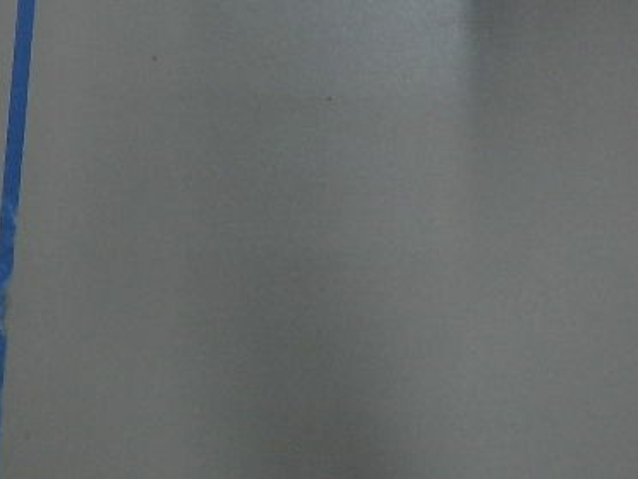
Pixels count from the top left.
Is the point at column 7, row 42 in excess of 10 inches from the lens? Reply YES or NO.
YES
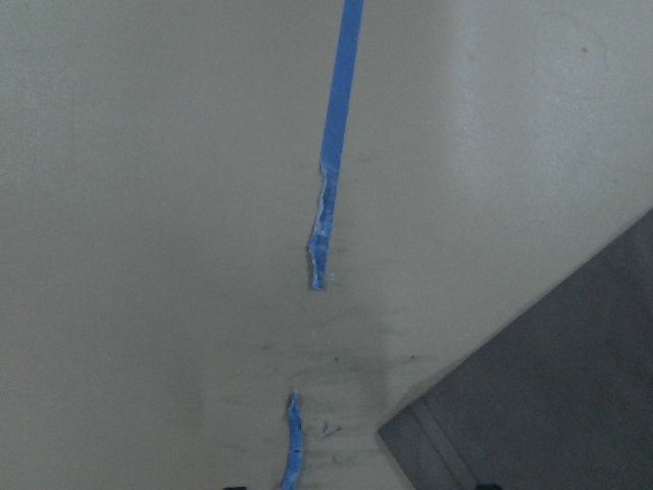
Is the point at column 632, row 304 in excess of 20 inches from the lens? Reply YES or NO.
NO
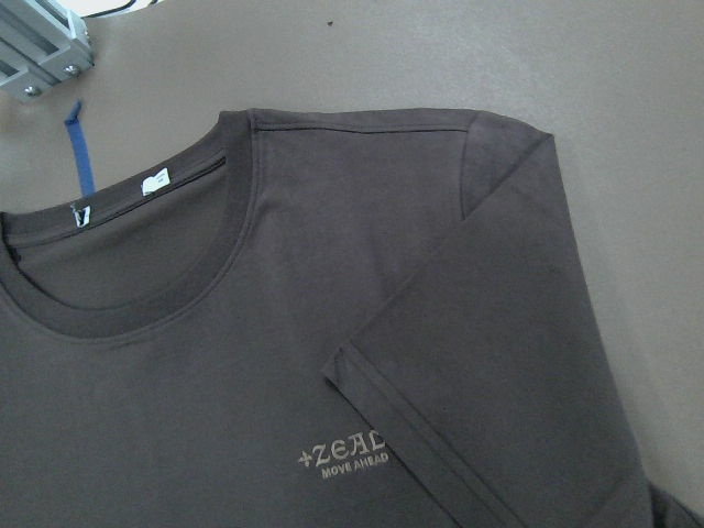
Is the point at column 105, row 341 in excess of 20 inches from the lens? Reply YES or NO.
NO
